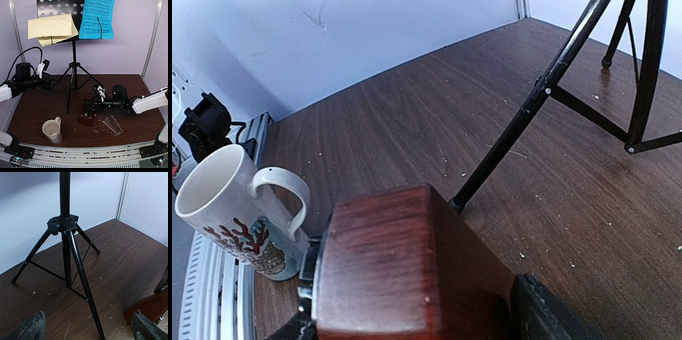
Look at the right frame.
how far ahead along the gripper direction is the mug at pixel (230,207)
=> 0.093 m
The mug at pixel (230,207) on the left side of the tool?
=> yes
